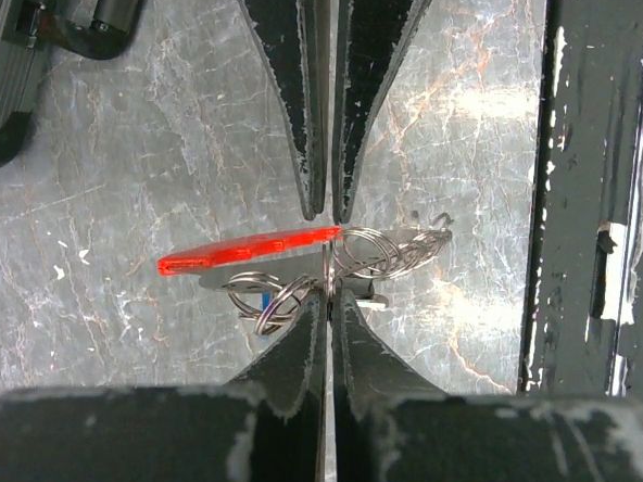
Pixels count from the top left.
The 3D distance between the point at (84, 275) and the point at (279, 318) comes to 280 mm.
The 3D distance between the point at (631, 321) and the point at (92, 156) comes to 411 mm.
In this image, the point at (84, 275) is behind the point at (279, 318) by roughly 223 mm.
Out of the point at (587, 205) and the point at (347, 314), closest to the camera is the point at (347, 314).
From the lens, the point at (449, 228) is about 336 mm away.
